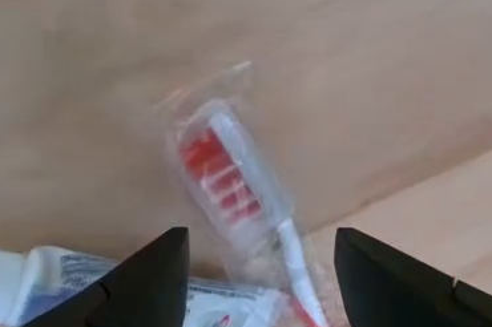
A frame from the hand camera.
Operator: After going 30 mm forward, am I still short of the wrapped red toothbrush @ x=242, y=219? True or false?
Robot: False.
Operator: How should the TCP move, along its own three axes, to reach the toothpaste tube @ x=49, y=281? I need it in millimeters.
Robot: Approximately 50 mm left, 1 mm down and 13 mm back.
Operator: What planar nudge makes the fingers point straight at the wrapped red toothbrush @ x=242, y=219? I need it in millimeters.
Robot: The offset is 5 mm left and 2 mm up.
